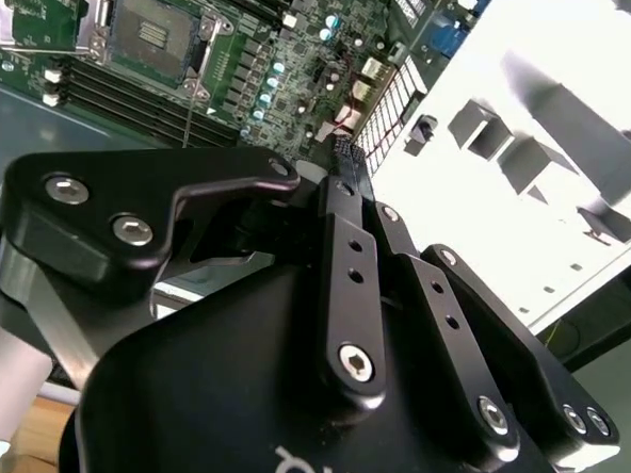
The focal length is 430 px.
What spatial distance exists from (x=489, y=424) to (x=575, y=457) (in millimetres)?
34

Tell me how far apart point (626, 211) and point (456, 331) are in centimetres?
21.0

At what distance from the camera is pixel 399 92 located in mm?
261

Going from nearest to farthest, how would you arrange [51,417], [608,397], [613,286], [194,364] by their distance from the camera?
[194,364] → [51,417] → [613,286] → [608,397]

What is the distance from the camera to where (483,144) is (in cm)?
34.6

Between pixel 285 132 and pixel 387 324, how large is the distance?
27.9cm

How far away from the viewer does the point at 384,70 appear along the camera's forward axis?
0.301 m

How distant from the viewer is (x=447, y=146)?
0.375 m

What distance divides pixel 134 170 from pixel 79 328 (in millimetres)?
35

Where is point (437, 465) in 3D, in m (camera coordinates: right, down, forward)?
(0.021, 0.039, 0.071)

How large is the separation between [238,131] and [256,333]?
30.0cm

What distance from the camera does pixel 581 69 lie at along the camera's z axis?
327mm

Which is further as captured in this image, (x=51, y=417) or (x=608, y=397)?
(x=608, y=397)

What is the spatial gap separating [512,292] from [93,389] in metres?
0.503

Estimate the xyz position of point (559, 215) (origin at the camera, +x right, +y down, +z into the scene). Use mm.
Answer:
(240, -21, 419)

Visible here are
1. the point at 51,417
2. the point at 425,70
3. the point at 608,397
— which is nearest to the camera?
the point at 425,70

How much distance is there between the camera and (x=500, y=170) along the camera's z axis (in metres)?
0.388

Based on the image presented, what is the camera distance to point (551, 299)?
0.494 metres

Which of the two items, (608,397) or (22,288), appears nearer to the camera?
(22,288)

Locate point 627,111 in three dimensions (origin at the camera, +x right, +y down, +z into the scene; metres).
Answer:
(0.254, -0.102, 0.346)

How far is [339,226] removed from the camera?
0.341ft

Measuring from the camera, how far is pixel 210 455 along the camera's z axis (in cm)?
5.4

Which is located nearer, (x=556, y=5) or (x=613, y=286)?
(x=556, y=5)
